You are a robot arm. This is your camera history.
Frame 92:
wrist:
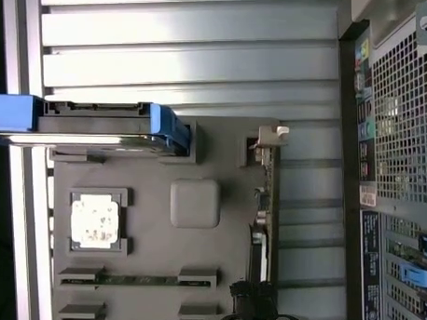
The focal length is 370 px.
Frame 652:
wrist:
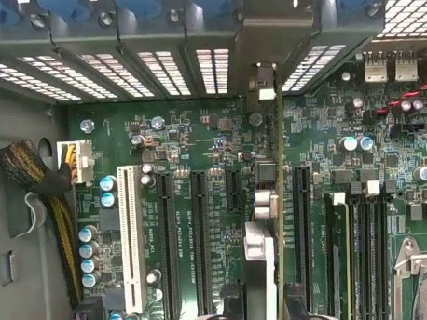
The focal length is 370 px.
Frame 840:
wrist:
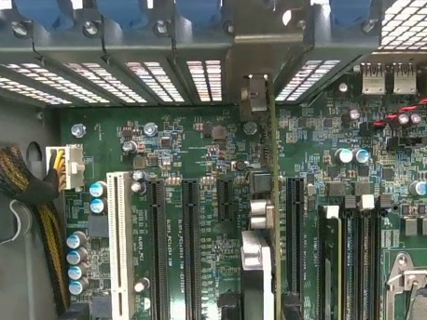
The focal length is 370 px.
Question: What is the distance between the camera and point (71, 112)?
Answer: About 222 mm

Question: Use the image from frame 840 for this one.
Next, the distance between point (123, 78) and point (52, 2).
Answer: About 52 mm

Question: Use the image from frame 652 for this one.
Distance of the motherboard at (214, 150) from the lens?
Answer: About 223 mm

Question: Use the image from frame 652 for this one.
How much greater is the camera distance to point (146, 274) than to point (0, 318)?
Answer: About 62 mm

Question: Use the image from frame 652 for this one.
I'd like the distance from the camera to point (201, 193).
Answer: About 217 mm

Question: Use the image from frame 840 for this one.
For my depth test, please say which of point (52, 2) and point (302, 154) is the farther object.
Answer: Point (302, 154)

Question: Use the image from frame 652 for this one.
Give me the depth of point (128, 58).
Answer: About 136 mm

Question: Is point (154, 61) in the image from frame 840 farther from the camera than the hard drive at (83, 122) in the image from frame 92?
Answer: Nope

